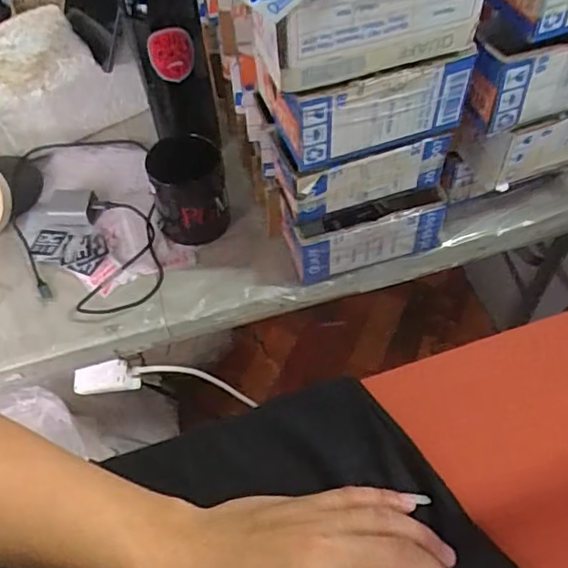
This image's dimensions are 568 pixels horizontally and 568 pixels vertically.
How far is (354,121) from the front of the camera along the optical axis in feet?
1.49

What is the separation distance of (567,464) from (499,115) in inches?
11.10

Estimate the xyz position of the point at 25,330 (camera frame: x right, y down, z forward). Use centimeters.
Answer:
(-27.8, 5.0, 61.3)

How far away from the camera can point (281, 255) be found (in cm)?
63.4

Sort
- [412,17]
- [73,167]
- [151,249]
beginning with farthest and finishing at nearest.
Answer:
[73,167], [151,249], [412,17]

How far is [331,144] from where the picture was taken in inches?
18.40

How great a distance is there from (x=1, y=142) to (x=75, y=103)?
12.6 cm

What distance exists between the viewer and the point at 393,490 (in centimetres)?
35.4

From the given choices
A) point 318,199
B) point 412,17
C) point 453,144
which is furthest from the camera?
point 453,144

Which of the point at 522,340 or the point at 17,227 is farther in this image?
the point at 17,227

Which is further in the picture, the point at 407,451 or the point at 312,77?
the point at 312,77

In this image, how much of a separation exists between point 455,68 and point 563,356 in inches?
9.07

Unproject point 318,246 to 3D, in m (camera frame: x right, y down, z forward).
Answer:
(0.033, -0.037, 0.555)

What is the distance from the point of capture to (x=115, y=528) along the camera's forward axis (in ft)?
0.99

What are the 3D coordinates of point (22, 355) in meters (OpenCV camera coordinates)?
(-0.272, 0.074, 0.596)

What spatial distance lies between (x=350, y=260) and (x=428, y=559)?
330 mm

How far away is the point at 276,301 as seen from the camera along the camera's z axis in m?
0.62

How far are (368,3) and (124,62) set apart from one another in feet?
1.48

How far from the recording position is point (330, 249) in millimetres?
575

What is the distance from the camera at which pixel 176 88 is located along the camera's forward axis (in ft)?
2.30

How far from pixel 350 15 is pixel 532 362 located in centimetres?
26.5

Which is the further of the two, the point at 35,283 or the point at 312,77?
the point at 35,283

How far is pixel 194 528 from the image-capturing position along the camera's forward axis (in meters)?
0.32
